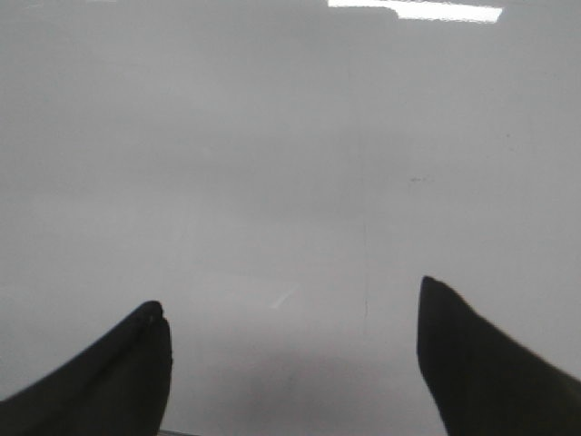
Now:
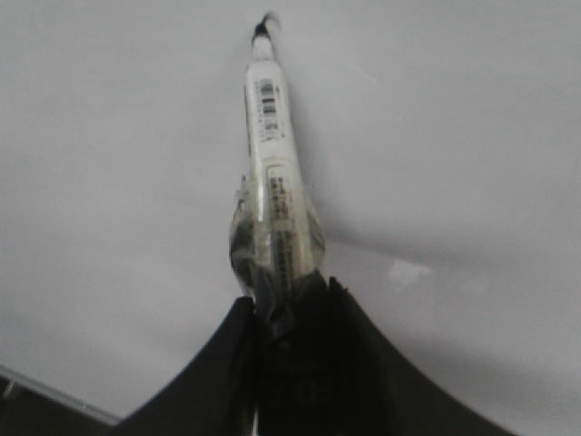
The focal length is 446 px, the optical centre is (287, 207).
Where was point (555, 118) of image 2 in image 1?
[281, 41]
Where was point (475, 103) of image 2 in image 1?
[238, 35]
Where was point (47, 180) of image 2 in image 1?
out of view
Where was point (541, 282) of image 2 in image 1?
[296, 153]
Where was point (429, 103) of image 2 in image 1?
[214, 36]
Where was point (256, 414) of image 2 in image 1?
on the gripper
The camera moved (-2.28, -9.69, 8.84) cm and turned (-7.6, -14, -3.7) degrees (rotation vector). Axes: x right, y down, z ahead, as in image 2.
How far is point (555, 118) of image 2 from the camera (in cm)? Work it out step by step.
Match in image 1: (281, 41)
Lens distortion: small
Without the rotation = (281, 41) rotated by (7.6, 14, 3.7) degrees = (409, -33)
Parallax in y = -33 - 118 = -151 px
Pixels from centre = -33 - 207 = -240 px
Depth = (focal length × move down - pixels from centre × move ahead) / parallax = (446 × (-9.69) - (-240) × 8.84) / (-151) = (-4321.74 - (-2121.6)) / (-151) = -2200.14 / (-151) = 14.6 cm
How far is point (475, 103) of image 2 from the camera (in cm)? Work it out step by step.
Match in image 1: (238, 35)
Lens distortion: small
Without the rotation = (238, 35) rotated by (7.6, 14, 3.7) degrees = (362, -38)
Parallax in y = -38 - 103 = -141 px
Pixels from centre = -38 - 207 = -245 px
Depth = (focal length × move down - pixels from centre × move ahead) / parallax = (446 × (-9.69) - (-245) × 8.84) / (-141) = (-4321.74 - (-2165.8)) / (-141) = -2155.94 / (-141) = 15.3 cm
